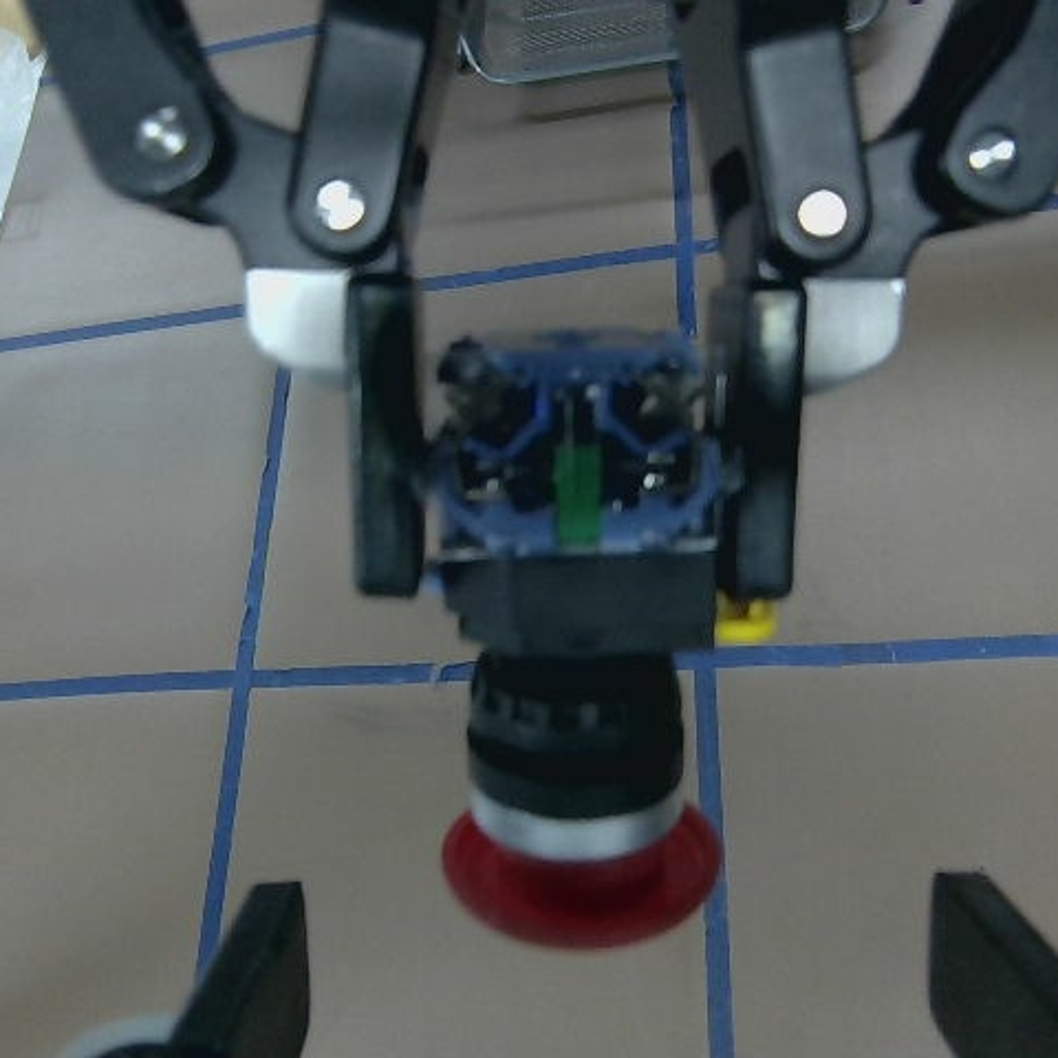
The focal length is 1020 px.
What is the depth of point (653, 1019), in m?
0.428
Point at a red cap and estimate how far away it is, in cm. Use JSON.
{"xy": [629, 898], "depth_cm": 23.2}
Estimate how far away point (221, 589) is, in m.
0.558
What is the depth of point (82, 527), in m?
0.595
